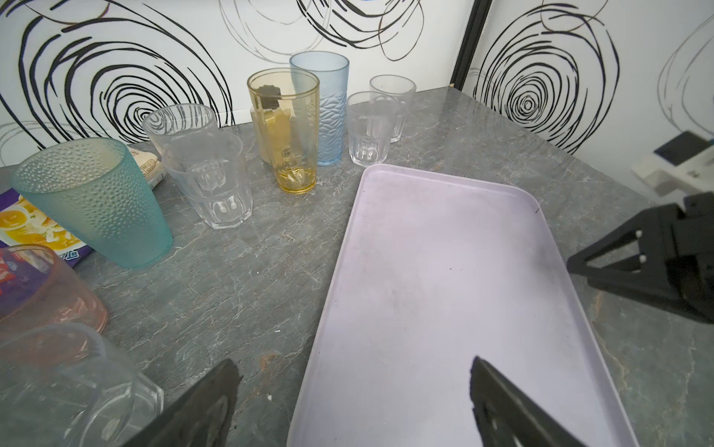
<question>Tell me if the tray located at (452, 286) is further right than the fingers.
A: No B: Yes</question>
<answer>B</answer>
<question>Tell me how much farther the gripper must advance to line up with the tray located at (452, 286).
A: 9.8 in B: 21.4 in C: 14.5 in D: 6.6 in</question>
<answer>D</answer>
